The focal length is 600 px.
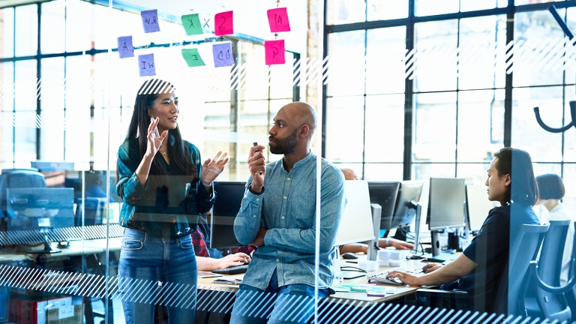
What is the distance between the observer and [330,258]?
2.65m

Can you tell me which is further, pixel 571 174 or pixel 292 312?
pixel 292 312

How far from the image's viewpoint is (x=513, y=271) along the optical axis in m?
2.28

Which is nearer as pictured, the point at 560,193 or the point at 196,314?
the point at 560,193

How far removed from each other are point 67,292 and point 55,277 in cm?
14

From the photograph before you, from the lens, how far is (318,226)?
2.58 m

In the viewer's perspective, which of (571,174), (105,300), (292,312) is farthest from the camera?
(105,300)

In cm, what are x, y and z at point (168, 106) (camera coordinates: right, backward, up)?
(-62, -314, 29)

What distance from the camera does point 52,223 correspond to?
13.0 ft

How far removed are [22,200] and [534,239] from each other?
3210mm

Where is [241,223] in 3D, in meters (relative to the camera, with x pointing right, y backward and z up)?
(-0.21, -2.76, -0.28)

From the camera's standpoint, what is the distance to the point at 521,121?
227 centimetres

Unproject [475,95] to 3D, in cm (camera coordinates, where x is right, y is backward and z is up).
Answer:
(72, -232, 25)

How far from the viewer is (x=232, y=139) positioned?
291 cm

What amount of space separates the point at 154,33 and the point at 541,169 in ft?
6.76

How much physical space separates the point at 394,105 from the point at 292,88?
50cm

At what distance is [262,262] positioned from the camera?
265 cm

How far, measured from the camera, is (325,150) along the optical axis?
2629 mm

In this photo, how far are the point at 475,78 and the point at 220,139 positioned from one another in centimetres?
125

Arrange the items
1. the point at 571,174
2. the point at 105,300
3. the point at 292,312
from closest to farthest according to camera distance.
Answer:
the point at 571,174 → the point at 292,312 → the point at 105,300

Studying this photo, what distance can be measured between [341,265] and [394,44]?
135 cm

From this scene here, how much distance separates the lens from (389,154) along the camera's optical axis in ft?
8.29

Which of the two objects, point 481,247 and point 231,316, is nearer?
point 481,247
